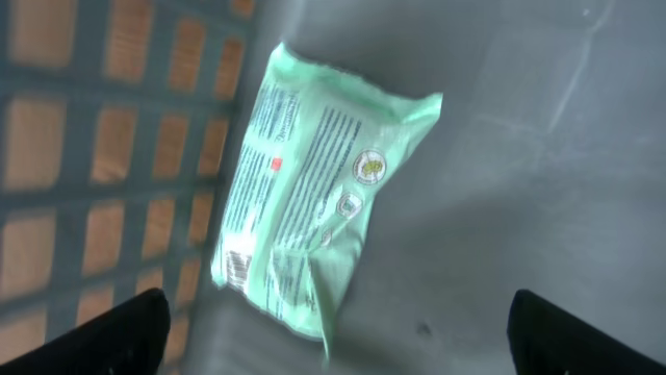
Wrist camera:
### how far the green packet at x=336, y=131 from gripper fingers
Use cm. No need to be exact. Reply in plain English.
Approximately 7 centimeters.

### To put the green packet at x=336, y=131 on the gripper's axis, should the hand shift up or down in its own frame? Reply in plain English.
You'd move up.

